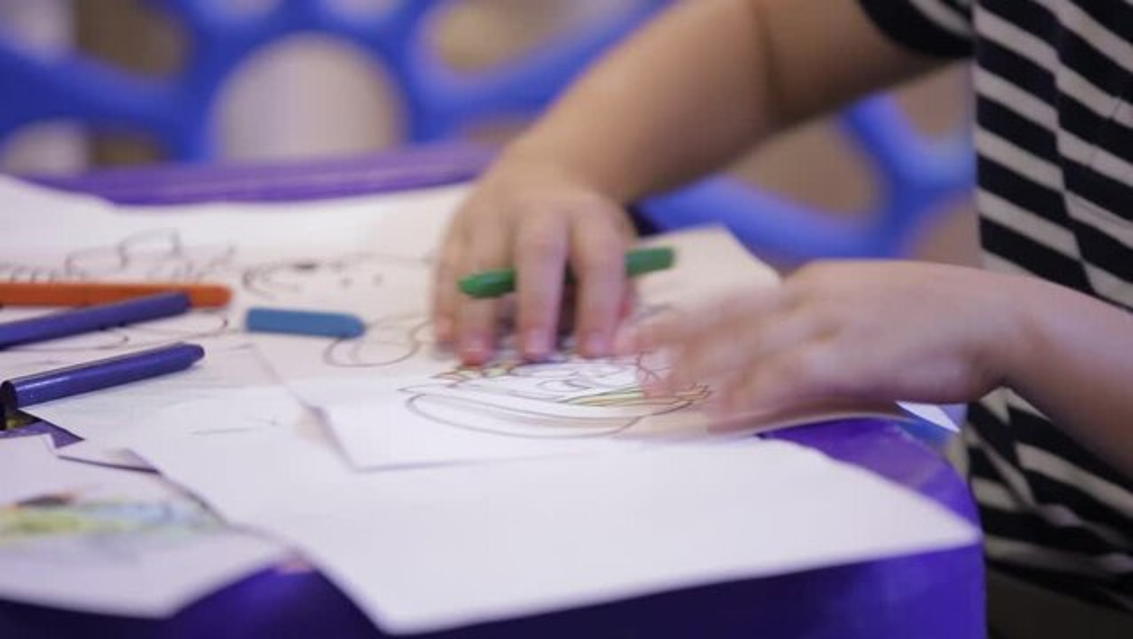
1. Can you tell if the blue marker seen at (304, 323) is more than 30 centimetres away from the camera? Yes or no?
yes
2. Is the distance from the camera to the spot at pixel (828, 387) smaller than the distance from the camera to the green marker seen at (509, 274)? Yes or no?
yes
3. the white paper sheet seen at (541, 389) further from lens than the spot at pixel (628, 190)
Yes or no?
no
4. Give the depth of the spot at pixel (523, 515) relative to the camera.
56.3 centimetres
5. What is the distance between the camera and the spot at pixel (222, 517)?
56.9 centimetres
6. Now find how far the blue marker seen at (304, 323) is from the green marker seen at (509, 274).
7.8 centimetres
